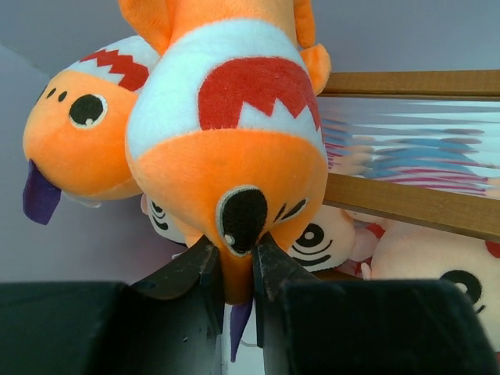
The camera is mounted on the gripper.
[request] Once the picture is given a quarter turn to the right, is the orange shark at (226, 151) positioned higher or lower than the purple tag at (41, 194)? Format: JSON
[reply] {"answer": "lower"}
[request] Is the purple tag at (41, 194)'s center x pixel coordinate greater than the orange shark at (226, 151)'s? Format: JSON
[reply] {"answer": "no"}
